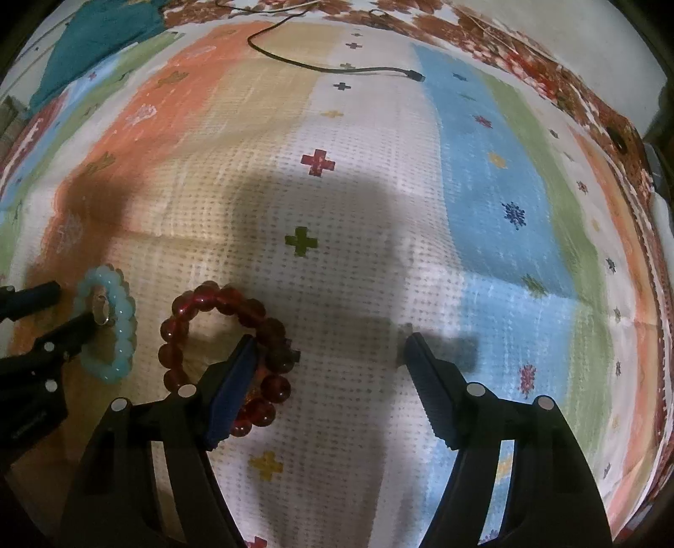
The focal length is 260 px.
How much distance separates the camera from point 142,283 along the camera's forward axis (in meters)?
0.11

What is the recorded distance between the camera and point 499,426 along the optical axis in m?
0.05

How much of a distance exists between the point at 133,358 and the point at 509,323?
20.2 centimetres

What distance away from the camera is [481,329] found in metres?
0.12

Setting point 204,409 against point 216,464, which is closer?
point 204,409

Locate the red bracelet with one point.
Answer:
(201, 296)

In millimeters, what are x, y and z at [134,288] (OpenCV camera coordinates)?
(-111, 7, 111)

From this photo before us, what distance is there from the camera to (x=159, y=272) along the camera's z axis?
0.379 ft

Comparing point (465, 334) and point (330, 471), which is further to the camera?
point (465, 334)

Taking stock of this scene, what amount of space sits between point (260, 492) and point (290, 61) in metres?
0.34

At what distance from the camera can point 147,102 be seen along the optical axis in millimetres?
161

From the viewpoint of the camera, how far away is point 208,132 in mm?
150

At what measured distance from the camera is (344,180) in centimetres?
14.2

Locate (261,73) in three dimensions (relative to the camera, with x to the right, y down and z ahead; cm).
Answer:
(-7.0, -19.0, 18.3)

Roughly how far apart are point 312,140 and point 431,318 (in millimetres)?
129

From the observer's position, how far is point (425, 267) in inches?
4.67

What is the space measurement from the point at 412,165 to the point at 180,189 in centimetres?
14.8

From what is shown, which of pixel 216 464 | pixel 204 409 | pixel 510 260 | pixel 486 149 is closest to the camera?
pixel 204 409
